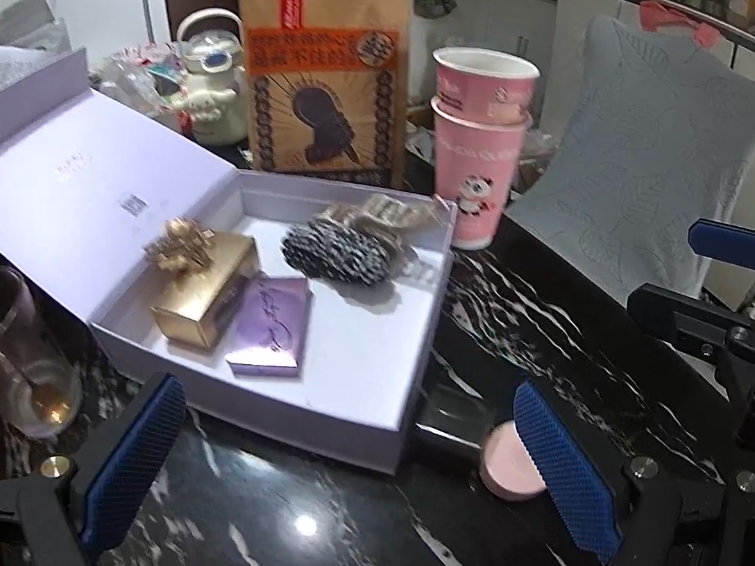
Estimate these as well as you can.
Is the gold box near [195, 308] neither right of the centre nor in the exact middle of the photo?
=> yes
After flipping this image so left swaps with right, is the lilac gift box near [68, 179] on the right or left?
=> right
